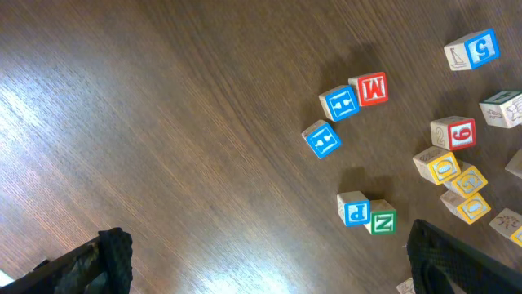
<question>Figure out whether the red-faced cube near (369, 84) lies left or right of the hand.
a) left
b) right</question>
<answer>b) right</answer>
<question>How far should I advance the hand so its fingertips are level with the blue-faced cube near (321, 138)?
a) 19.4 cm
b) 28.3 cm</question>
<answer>a) 19.4 cm</answer>
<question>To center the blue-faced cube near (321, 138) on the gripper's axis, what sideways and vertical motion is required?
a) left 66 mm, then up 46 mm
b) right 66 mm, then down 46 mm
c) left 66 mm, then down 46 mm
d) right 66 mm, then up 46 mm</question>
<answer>b) right 66 mm, then down 46 mm</answer>
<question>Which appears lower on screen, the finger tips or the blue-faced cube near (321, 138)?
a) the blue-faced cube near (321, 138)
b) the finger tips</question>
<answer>b) the finger tips</answer>
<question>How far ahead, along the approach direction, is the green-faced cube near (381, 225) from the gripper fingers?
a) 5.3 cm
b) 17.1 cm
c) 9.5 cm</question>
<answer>b) 17.1 cm</answer>
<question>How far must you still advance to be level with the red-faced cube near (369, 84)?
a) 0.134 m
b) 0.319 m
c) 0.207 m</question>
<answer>c) 0.207 m</answer>
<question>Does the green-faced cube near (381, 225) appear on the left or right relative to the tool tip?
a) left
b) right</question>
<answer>b) right</answer>
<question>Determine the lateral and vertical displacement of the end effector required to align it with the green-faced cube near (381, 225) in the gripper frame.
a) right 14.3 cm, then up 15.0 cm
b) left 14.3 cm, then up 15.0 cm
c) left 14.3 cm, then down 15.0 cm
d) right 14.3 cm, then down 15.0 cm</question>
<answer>d) right 14.3 cm, then down 15.0 cm</answer>
